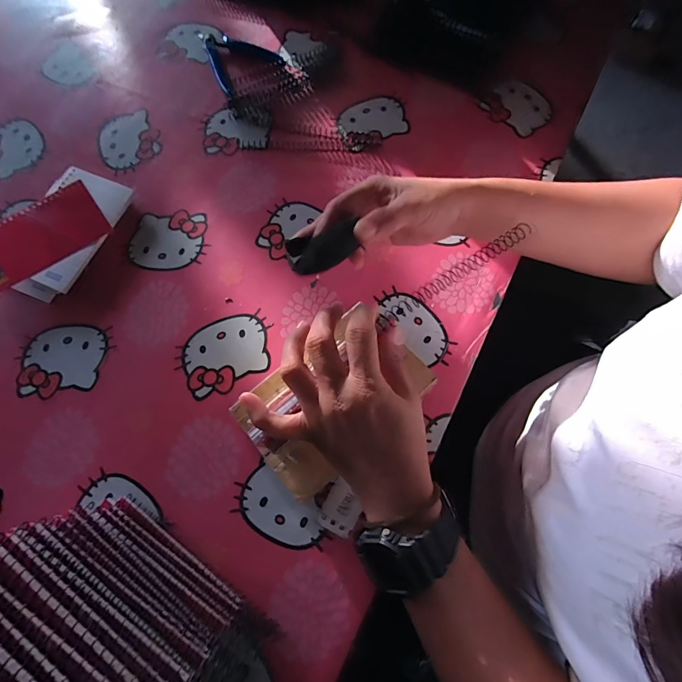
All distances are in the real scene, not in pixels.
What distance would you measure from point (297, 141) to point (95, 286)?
27.4 cm

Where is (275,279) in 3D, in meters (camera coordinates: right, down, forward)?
(-0.067, -0.064, 0.387)

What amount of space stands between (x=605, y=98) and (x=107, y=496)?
198.5cm

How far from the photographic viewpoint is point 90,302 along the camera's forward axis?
383mm

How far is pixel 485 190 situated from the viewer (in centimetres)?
29.8

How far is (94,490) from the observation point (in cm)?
32.7

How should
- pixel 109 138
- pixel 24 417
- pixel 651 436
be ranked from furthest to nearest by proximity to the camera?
pixel 109 138 → pixel 24 417 → pixel 651 436

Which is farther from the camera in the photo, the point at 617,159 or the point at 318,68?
the point at 617,159

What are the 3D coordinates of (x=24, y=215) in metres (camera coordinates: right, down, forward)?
(-0.333, -0.132, 0.393)

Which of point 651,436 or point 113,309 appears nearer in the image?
point 651,436

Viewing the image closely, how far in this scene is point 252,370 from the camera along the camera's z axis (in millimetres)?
358

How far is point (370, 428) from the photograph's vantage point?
22.7 centimetres

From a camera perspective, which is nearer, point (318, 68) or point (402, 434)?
point (402, 434)

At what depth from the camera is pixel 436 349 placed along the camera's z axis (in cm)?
36.0

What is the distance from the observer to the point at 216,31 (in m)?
0.494

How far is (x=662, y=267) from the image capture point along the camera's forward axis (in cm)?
30.2

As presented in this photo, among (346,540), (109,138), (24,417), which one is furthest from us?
(109,138)

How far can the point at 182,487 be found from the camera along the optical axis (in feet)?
1.074

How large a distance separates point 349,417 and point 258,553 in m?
0.168

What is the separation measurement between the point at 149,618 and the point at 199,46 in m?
0.614

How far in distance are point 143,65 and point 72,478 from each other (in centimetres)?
50.4

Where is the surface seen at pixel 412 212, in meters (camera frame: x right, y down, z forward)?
(0.052, -0.094, 0.275)

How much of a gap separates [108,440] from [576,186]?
46.8 cm
